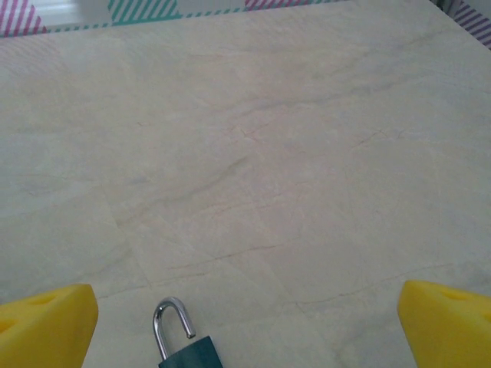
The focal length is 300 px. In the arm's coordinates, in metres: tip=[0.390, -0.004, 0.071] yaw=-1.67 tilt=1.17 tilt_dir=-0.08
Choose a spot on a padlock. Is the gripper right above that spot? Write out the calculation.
Padlock: pixel (200, 354)
Going straight down, the gripper lands at: (253, 344)
Gap right in the image ≈ -0.023 m
Gap up in the image ≈ -0.005 m
Image right, in the arm's axes = (cos(yaw), sin(yaw)) = (cos(-1.67), sin(-1.67)) = (-0.099, -0.995)
Image up, in the arm's axes = (-sin(yaw), cos(yaw)) = (0.995, -0.099)
Move = gap right × image right + gap up × image up = -0.023 × (-0.099, -0.995) + (-0.005) × (0.995, -0.099) = (-0.003, 0.023) m
Goal = tip + move = (0.390, -0.004) + (-0.003, 0.023) = (0.387, 0.019) m
Length of the move = √((-0.003)² + 0.023²) = 0.023 m
Lined up (within 0.02 m)? 0.023 ≥ 0.02, so no
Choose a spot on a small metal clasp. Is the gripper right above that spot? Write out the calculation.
Small metal clasp: pixel (173, 302)
Going straight down, the gripper lands at: (253, 344)
Gap right in the image ≈ -0.037 m
Gap up in the image ≈ 0.016 m
Image right, in the arm's axes = (cos(yaw), sin(yaw)) = (cos(-1.67), sin(-1.67)) = (-0.099, -0.995)
Image up, in the arm's axes = (-sin(yaw), cos(yaw)) = (0.995, -0.099)
Move = gap right × image right + gap up × image up = -0.037 × (-0.099, -0.995) + 0.016 × (0.995, -0.099) = (0.020, 0.035) m
Goal = tip + move = (0.390, -0.004) + (0.020, 0.035) = (0.410, 0.031) m
Length of the move = √(0.020² + 0.035²) = 0.040 m
Lined up (within 0.02 m)? 0.040 ≥ 0.02, so no
